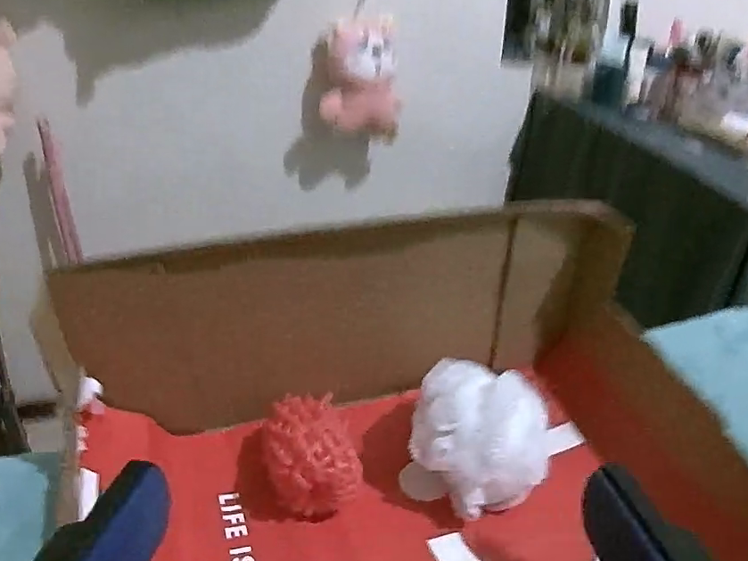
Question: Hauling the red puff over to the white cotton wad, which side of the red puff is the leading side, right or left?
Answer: right

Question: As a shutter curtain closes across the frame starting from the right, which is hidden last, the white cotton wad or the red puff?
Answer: the red puff

